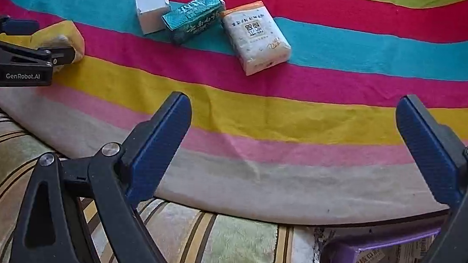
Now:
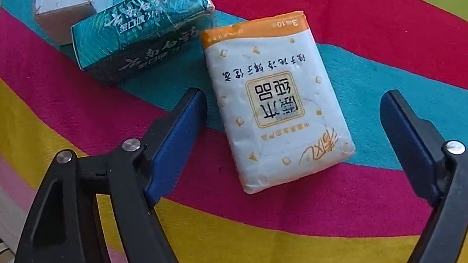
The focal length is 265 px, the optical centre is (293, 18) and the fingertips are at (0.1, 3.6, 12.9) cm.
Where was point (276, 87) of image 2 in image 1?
[253, 25]
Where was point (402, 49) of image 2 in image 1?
[320, 16]
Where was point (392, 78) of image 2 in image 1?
[314, 28]
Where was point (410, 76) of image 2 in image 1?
[326, 27]
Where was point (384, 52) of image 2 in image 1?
[310, 18]
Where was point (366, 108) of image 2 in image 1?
[302, 42]
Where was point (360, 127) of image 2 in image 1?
[299, 49]
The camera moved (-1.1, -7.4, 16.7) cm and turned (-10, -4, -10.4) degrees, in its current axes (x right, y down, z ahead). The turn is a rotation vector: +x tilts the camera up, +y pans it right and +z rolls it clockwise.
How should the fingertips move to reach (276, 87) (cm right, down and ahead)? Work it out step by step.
Same point in image 1: (253, 25)
Lens distortion: small
Without the rotation = (253, 25) rotated by (10, 4, 10.4) degrees = (275, -27)
Parallax in y = -27 - 87 = -114 px
Pixels from centre = -27 - 18 = -45 px
Depth = (focal length × move down - pixels from centre × move ahead) / parallax = (265 × (-7.4) - (-45) × 16.7) / (-114) = (-1961 - (-751.5)) / (-114) = -1209.5 / (-114) = 10.6 cm
Right of the camera = (x - centre x) × depth / focal length = (276 - 293) × 10.6 / 265 = -0.7 cm
Down from the camera = (y - centre y) × depth / focal length = (87 - 18) × 10.6 / 265 = 2.8 cm
Offset = (right, down, depth) - fingertips = (-0.7, 2.8, 10.6) - (0.1, 3.6, 12.9) = (-0.8, -0.8, -2.3) cm
Between the fingers? maybe
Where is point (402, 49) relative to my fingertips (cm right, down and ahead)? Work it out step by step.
Same point in image 1: (320, 16)
Lens distortion: small
Without the rotation = (320, 16) rotated by (10, 4, 10.4) degrees = (344, -24)
Parallax in y = -24 - 49 = -73 px
Pixels from centre = -24 - 18 = -42 px
Depth = (focal length × move down - pixels from centre × move ahead) / parallax = (265 × (-7.4) - (-42) × 16.7) / (-73) = (-1961 - (-701.4)) / (-73) = -1259.6 / (-73) = 17.3 cm
Right of the camera ≈ 7.6 cm
Down from the camera ≈ 2.2 cm
Offset = (right, down, depth) - fingertips = (7.6, 2.2, 17.3) - (0.1, 3.6, 12.9) = (7.5, -1.4, 4.4) cm
Between the fingers? no
